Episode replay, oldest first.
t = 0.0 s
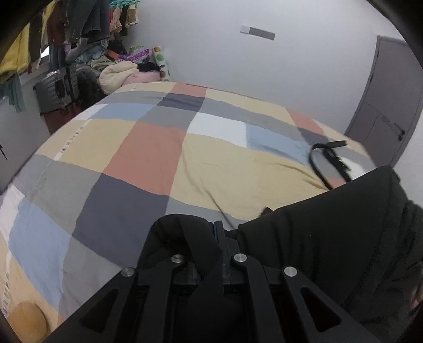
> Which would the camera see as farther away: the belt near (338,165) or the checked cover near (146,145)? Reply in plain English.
The belt.
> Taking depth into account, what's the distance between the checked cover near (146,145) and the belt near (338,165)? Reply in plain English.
My estimate is 66.0cm.
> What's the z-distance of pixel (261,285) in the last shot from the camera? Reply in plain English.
Depth: 6.2cm.
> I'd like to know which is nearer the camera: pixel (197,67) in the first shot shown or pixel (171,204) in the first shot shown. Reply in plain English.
Should be pixel (171,204) in the first shot shown.
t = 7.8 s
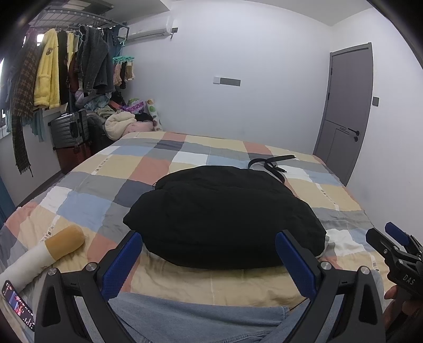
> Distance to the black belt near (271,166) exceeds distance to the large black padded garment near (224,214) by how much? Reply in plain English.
Around 56.2cm, I think.
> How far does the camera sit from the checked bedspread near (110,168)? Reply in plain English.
It's about 75.0cm away.
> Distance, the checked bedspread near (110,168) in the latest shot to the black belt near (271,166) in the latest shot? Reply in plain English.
They're about 90.3cm apart.
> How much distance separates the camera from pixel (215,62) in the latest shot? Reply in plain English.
Around 164.9cm.
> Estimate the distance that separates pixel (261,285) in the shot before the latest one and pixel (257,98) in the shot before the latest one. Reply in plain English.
~189.5cm
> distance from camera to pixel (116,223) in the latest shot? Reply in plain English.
It's about 46.1cm away.
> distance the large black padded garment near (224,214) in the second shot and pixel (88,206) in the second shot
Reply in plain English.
Estimated: 52.3cm.
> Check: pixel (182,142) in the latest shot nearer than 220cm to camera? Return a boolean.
True
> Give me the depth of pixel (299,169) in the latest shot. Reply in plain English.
Somewhere near 94.0cm.
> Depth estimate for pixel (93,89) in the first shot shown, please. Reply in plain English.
Pixel (93,89) in the first shot shown sits about 114.1cm away.
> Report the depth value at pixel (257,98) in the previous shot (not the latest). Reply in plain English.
It's 157.6cm away.
